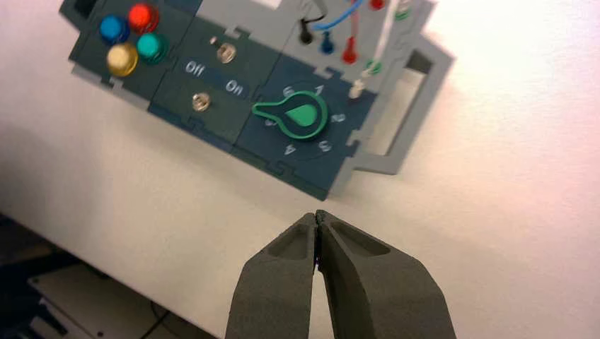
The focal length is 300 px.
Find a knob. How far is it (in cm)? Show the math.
Location: (301, 115)
Edges: (286, 98), (297, 138)
Span in the image = √((297 - 286)² + (138 - 98)²) = 41 px
Real span ≈ 3.7 cm
Depth = focal length · real span / span in the image = 300 · 3.7 / 41 = 27.1 cm
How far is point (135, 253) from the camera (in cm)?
38.8
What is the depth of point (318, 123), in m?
0.259
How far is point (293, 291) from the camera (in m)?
0.072
